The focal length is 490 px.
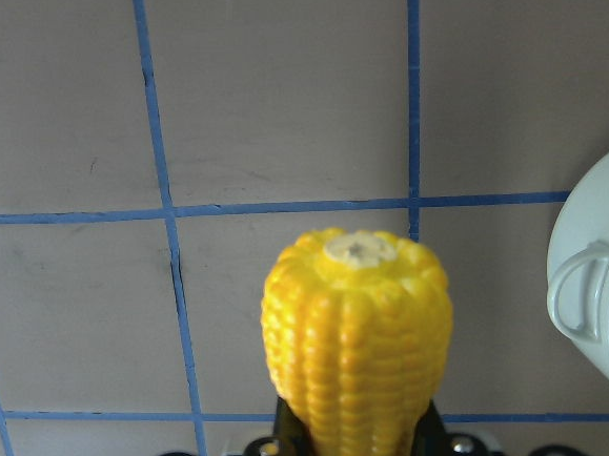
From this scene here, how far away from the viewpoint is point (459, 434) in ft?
0.379

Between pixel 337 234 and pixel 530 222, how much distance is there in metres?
0.381

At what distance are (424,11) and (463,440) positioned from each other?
38.8cm

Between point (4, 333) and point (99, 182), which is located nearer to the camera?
point (99, 182)

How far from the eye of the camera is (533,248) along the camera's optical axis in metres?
0.458

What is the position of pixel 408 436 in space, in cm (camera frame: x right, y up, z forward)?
(2.7, -5.5, 12.7)

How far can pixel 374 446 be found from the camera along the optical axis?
12.4 cm

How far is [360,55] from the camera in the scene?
1.406 feet

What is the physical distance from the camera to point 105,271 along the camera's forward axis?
51.2 cm

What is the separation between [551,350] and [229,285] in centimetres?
33.2

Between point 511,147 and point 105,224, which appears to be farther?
point 105,224

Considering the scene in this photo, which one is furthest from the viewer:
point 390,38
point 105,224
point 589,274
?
point 105,224

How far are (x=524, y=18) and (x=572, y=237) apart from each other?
18.9 centimetres

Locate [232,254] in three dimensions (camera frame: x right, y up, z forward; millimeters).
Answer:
(-72, -27, 492)

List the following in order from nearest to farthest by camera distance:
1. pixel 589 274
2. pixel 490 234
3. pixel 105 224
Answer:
pixel 589 274 → pixel 490 234 → pixel 105 224

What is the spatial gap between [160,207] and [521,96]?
0.352 m

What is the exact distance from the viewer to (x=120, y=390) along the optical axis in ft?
1.810

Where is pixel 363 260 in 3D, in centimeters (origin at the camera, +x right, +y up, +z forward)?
(1.4, -0.8, 11.5)

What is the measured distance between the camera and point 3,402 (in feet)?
1.882

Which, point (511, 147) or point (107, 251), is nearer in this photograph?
point (511, 147)

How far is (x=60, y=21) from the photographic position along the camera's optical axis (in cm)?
44.8

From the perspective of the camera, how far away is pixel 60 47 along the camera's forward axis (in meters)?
0.454

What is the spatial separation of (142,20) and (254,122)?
0.133 meters
